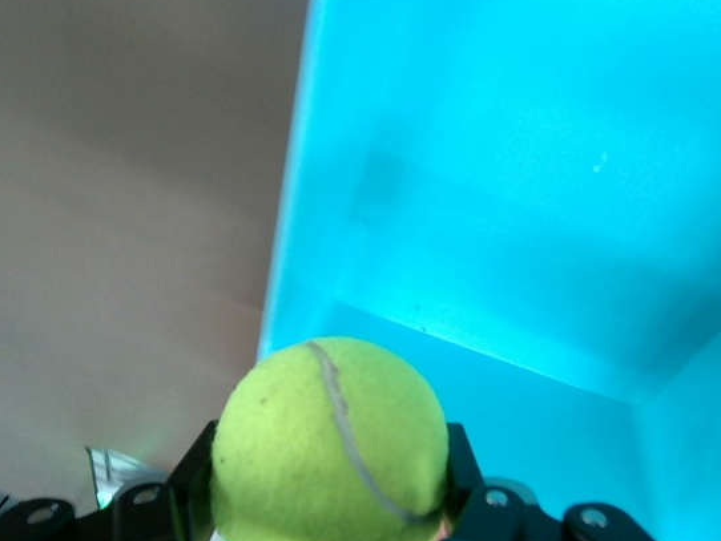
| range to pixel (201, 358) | 42.3 centimeters |
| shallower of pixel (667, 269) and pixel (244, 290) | pixel (667, 269) |
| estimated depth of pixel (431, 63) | 24.0 centimeters |
